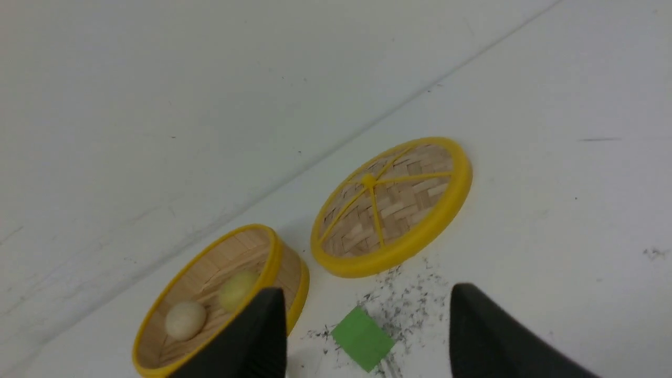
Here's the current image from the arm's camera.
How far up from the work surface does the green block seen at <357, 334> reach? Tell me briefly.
I'd say 34 mm.

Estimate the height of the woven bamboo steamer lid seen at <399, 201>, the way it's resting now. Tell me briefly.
It stands 41 mm high.

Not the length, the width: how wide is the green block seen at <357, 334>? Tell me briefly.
Around 47 mm, I'd say.

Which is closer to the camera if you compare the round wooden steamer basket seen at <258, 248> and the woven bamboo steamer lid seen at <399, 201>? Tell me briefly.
The woven bamboo steamer lid, I think.

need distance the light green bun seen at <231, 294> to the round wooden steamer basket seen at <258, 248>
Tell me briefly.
Straight line: 115 mm.

